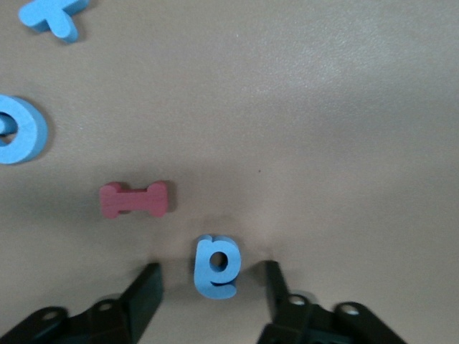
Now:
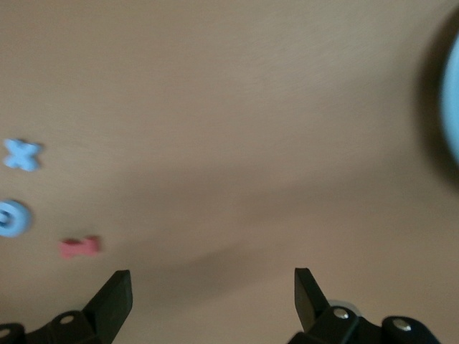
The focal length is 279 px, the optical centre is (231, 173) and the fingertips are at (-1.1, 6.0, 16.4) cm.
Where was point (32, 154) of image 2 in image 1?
[73, 9]
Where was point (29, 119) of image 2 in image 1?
out of view
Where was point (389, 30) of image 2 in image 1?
out of view
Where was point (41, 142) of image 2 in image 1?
out of view
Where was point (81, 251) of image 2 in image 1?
[140, 205]
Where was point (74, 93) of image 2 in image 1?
out of view
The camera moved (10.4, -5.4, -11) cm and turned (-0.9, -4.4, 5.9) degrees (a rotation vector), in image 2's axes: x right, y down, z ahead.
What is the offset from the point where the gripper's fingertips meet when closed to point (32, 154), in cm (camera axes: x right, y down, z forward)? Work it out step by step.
In image 1: (73, 9)
Lens distortion: small
Corrected for the turn = (73, 9) rotated by (0.9, 4.4, -5.9) degrees = (83, 26)
Disparity in y = 26 - 154 = -128 px
Pixels from centre = 26 - 173 = -147 px
Depth = (focal length · move down - pixels from centre · move ahead) / disparity = (279 · (-5.4) - (-147) · (-11)) / (-128) = (-1506.6 - 1617) / (-128) = -3123.6 / (-128) = 24.4 cm
Right of the camera ≈ -17.6 cm
Down from the camera ≈ -1.6 cm
From the fingertips = (right, down, depth) - fingertips = (-17.6, -1.6, 24.4) - (-1.1, 6.0, 16.4) = (-16.5, -7.6, 8.0) cm
Between the fingers? no
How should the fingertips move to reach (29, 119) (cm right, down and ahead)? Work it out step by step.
In image 1: out of view, so can't triangulate
Estimated depth ≈ 23.7 cm
Right of the camera ≈ -17.4 cm
Down from the camera ≈ -4.6 cm
From the fingertips = (right, down, depth) - fingertips = (-17.4, -4.6, 23.7) - (-1.1, 6.0, 16.4) = (-16.3, -10.6, 7.3) cm
Between the fingers? no
